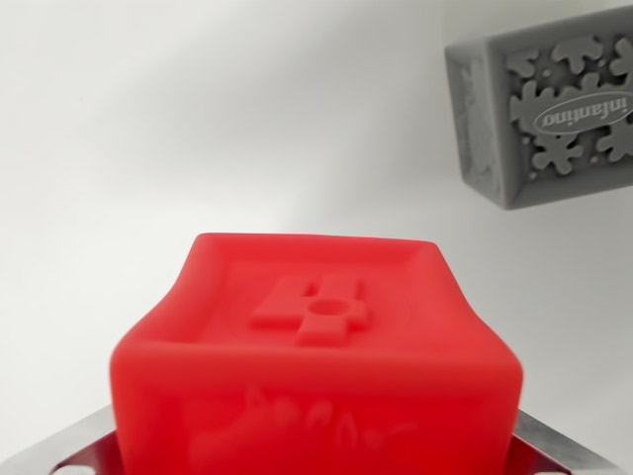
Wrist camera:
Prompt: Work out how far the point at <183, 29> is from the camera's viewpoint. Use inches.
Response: The point at <183, 29> sits about 7.7 inches away.

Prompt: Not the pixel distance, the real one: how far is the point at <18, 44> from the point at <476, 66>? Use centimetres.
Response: They're about 17.2 centimetres apart.

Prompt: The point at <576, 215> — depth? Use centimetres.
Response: About 21.7 centimetres.

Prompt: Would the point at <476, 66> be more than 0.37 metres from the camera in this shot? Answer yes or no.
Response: no

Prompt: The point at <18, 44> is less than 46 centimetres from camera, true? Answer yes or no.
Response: yes

